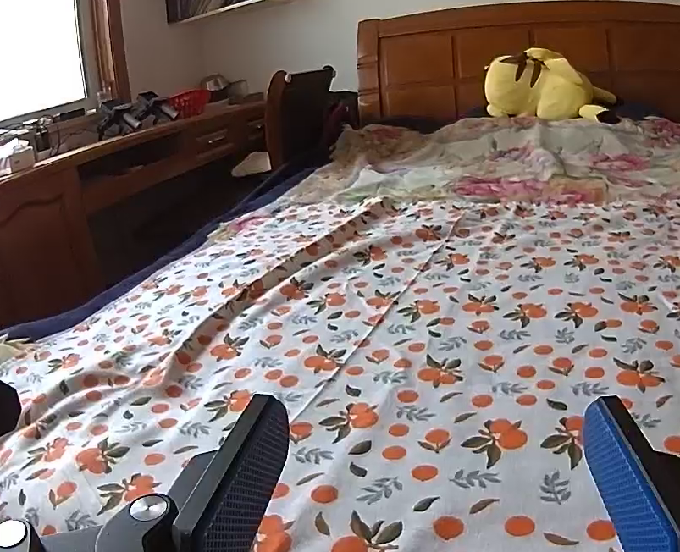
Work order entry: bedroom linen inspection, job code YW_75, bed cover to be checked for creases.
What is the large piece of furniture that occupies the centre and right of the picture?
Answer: It is a bed with a wooden headboard.
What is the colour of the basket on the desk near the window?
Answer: Red.
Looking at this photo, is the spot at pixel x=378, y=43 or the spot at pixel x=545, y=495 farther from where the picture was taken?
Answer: The spot at pixel x=378, y=43.
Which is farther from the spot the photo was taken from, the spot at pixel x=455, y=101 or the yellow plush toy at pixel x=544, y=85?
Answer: The spot at pixel x=455, y=101.
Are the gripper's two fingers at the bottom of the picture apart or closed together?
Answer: The two fingers are apart, with a wide gap between them.
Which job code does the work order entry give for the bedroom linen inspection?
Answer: The job code given is YW_75.
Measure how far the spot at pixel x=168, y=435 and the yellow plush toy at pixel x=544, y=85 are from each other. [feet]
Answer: 5.6 ft.
